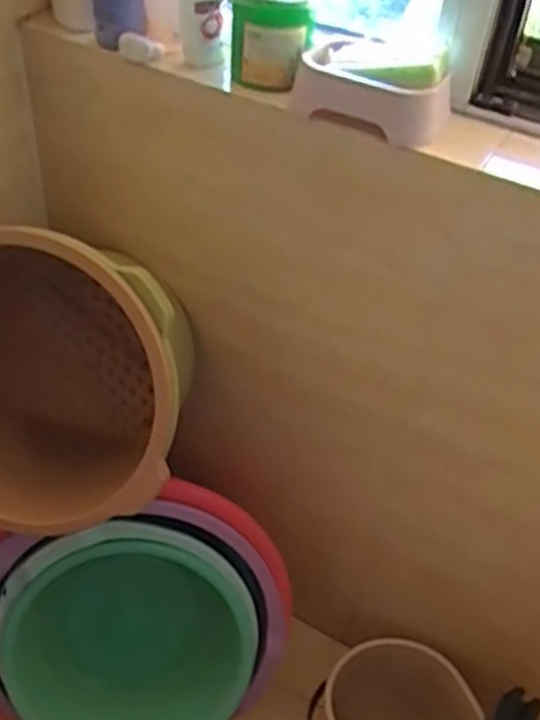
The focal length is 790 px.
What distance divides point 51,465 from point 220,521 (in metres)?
0.259

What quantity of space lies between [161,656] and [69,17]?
920mm

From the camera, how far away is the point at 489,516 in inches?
42.57

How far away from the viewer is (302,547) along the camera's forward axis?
1327 mm

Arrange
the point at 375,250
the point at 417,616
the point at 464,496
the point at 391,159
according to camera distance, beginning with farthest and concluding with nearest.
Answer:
the point at 417,616 → the point at 464,496 → the point at 375,250 → the point at 391,159

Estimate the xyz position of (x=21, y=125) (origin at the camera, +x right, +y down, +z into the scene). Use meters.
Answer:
(-0.343, -0.321, 1.107)

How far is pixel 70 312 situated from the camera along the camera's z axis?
116.3 cm

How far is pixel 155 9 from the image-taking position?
0.992m

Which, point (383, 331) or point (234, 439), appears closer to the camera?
point (383, 331)

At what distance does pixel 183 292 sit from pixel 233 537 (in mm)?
386

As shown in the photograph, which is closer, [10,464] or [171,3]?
[171,3]

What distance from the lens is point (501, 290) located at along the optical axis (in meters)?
0.834

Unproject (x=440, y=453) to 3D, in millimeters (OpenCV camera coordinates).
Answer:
(229, 127, 1059)

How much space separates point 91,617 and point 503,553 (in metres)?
0.606

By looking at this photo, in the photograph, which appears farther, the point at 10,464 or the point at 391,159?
the point at 10,464

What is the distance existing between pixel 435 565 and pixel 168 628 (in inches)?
16.44

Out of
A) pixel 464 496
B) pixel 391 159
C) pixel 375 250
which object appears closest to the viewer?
pixel 391 159

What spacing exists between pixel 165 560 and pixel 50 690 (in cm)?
27.1

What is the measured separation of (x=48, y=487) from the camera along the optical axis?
1104 millimetres

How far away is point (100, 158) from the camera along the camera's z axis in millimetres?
1132

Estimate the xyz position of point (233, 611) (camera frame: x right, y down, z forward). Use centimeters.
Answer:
(-5.6, 38.3, 117.3)

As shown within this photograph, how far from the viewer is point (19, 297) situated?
1.115m

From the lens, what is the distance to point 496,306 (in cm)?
85.0
